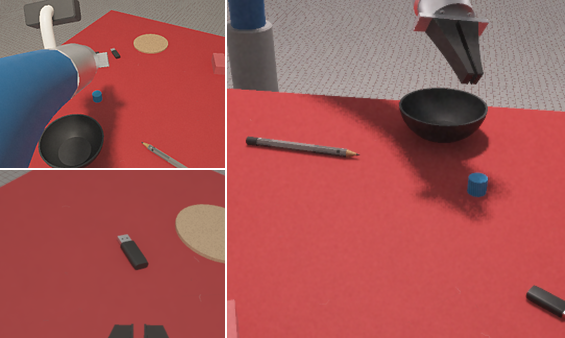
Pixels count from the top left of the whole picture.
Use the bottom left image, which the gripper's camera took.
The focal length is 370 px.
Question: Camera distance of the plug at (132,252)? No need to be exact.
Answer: around 0.37 m

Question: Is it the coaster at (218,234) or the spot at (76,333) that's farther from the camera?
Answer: the coaster at (218,234)

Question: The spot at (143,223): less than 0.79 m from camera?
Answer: yep

